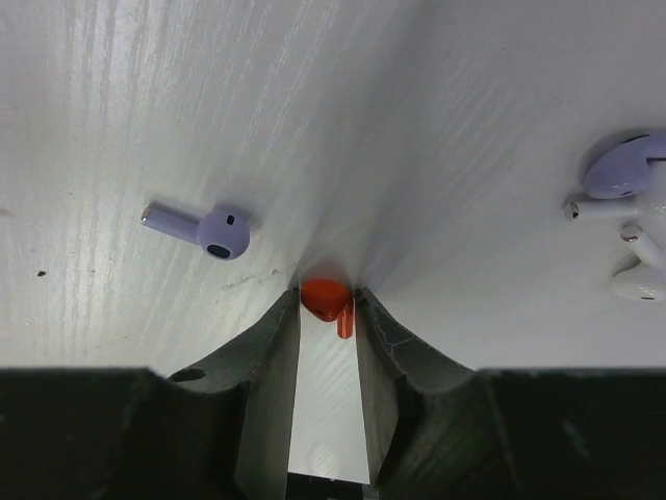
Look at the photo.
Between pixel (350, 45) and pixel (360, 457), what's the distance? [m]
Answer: 0.231 meters
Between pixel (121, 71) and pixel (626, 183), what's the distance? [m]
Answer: 0.136 meters
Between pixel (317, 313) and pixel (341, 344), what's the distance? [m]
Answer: 0.031 meters
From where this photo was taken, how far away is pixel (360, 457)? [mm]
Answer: 246 millimeters
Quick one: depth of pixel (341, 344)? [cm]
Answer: 17.0 centimeters
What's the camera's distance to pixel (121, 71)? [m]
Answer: 0.097 meters
